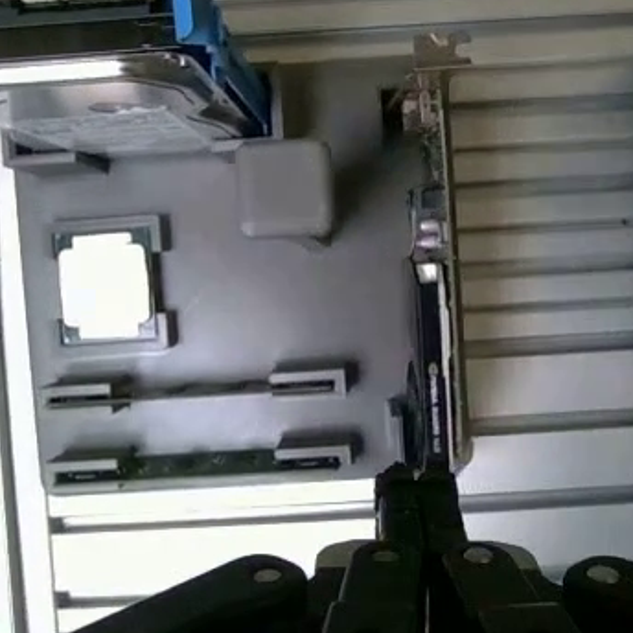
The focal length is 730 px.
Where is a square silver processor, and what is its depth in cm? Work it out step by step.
Position in the image: (109, 260)
Endpoints: (107, 221), (115, 340)
Apparent size = sqrt((115 - 107)**2 + (340 - 221)**2) = 119 px
True size ~ 5.7 cm
Distance from the camera = focal length * true size / apparent size = 730 * 5.7 / 119 = 35.0 cm
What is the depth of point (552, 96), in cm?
35.9
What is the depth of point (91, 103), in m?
0.237
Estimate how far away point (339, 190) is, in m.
0.350
